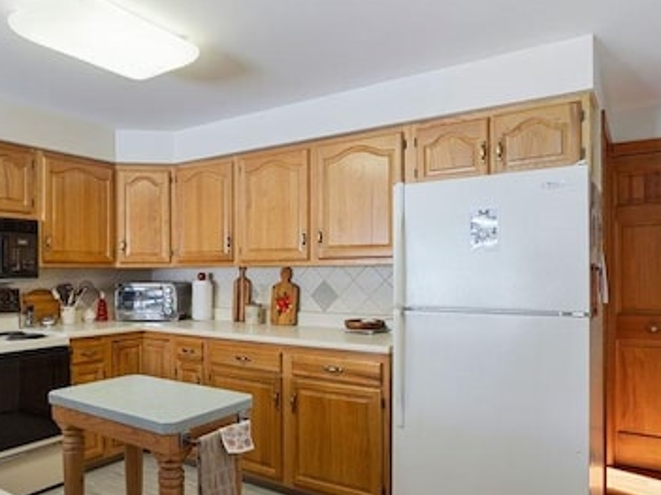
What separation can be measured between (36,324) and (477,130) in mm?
2921

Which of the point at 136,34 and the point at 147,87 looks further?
the point at 147,87

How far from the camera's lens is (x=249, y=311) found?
3710mm

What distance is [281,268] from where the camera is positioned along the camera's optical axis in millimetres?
3721

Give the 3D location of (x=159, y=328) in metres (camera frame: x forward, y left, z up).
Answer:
(3.42, 1.13, -0.53)

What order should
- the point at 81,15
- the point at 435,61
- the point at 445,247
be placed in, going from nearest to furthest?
the point at 81,15
the point at 445,247
the point at 435,61

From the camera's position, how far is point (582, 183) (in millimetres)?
2049

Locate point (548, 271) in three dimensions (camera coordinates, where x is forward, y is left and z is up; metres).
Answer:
(2.08, -0.79, -0.09)

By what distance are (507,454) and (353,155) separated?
175 centimetres

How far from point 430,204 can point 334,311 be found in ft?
4.59

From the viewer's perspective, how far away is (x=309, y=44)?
2.49 metres

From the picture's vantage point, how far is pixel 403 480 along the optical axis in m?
2.34

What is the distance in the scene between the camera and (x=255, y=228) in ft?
11.4

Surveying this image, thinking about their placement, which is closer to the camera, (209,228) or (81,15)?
(81,15)

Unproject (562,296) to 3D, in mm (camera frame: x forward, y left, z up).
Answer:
(2056, -831, -183)

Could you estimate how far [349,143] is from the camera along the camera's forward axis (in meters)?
3.14

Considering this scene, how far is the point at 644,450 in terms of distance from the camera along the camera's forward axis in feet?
11.7

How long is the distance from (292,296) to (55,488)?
1.82 m

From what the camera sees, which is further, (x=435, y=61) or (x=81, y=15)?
(x=435, y=61)

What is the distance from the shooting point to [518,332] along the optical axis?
6.94ft

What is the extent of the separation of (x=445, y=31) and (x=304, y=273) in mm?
1796

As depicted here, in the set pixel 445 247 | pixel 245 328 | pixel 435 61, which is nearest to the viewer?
pixel 445 247

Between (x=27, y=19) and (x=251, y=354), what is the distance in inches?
77.2
